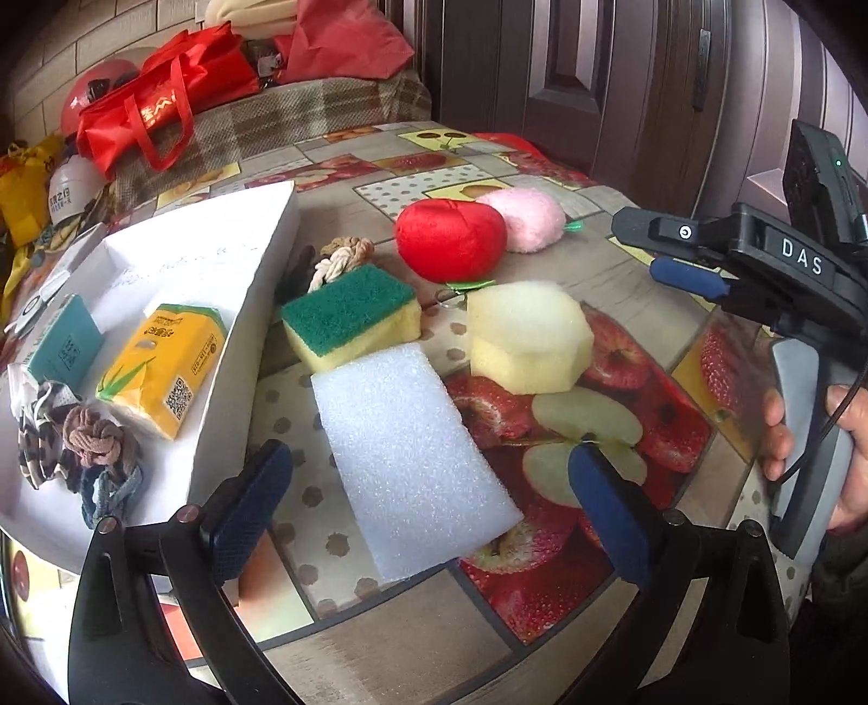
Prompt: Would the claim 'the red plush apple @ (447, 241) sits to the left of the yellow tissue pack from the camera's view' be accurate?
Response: No

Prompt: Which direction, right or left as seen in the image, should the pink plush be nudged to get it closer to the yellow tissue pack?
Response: Left

